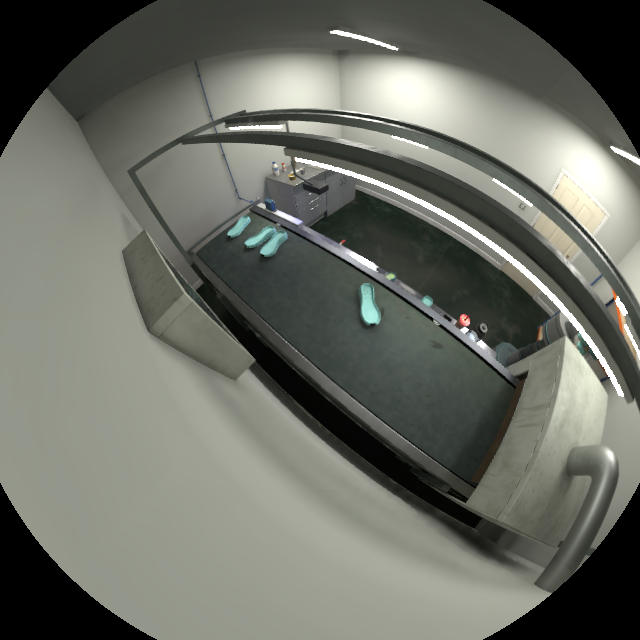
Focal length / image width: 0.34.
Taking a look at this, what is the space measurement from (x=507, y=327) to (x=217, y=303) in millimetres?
4040

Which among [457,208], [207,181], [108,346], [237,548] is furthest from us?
[207,181]

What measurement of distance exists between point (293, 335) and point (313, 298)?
10.13 inches

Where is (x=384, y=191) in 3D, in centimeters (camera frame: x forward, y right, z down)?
(334.5, 117.6, -234.2)

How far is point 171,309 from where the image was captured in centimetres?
32.0

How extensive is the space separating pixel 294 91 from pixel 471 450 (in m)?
4.042

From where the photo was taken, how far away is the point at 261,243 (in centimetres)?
153.0

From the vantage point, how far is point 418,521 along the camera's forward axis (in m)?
0.522

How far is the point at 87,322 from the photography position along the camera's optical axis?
0.448ft

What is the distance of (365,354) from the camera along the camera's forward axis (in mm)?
1102

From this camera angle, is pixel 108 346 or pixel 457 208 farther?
pixel 457 208

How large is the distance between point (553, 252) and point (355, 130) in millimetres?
3925

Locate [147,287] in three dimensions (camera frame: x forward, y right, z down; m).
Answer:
(0.345, -0.358, -0.067)

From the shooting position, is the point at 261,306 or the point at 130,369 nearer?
the point at 130,369

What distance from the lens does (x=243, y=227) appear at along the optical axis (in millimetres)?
1629

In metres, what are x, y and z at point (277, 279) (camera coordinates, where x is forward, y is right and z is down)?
(1.362, -0.274, -0.261)

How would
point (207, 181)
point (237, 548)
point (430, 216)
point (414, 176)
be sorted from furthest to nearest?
point (430, 216), point (207, 181), point (414, 176), point (237, 548)

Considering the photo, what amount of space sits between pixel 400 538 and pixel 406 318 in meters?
1.074

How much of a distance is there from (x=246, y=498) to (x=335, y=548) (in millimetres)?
131

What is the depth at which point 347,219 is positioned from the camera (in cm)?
326.6

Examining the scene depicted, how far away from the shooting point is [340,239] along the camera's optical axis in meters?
3.049

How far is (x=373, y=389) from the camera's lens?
101.7 centimetres

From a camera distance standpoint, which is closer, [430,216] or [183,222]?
[183,222]
